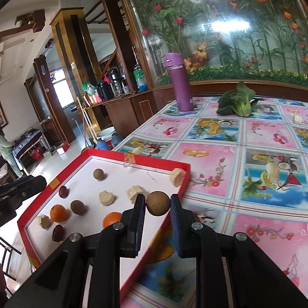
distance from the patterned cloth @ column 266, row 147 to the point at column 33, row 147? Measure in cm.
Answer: 446.3
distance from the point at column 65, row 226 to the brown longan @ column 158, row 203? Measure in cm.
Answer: 18.7
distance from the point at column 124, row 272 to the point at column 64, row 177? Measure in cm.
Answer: 25.4
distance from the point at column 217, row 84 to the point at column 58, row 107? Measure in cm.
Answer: 346.4
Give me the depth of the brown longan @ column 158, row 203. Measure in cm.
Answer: 10.9
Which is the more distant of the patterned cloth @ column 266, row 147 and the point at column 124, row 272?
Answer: patterned cloth @ column 266, row 147
